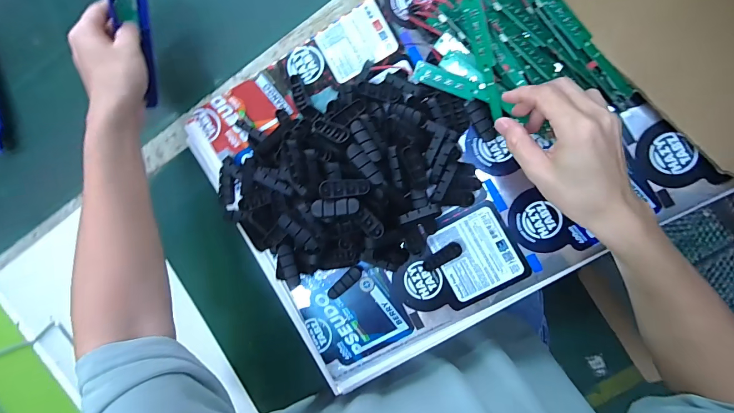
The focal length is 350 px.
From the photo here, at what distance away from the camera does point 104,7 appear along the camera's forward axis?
380 mm

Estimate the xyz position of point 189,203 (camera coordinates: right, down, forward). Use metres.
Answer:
(-0.232, -0.004, 0.463)

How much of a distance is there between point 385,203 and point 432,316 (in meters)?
0.148

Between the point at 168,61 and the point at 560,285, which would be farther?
the point at 560,285

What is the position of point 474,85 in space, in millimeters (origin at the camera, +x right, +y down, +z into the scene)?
(116, -131, 382)

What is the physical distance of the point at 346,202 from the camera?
34.6 centimetres

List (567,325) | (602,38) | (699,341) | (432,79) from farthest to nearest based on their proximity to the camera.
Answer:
(567,325) → (602,38) → (432,79) → (699,341)

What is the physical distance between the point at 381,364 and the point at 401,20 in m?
0.401

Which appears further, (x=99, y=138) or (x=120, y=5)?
(x=120, y=5)

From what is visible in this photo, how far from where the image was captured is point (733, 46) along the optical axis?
0.393 meters

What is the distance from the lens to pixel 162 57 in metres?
0.484

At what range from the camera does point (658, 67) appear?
1.460ft

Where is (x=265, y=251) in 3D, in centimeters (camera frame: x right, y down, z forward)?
(-12.5, 5.6, 43.7)

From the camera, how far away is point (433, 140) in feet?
1.201

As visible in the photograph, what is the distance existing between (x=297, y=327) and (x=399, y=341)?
0.124m

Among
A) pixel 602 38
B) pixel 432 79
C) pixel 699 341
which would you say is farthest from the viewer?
pixel 602 38

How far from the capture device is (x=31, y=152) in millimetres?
521

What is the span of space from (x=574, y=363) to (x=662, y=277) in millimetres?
1040

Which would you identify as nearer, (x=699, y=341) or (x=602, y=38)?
(x=699, y=341)

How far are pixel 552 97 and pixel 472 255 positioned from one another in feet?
0.611

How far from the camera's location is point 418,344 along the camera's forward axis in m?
0.412

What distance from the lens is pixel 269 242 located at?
0.385m

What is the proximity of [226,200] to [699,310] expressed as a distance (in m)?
0.475
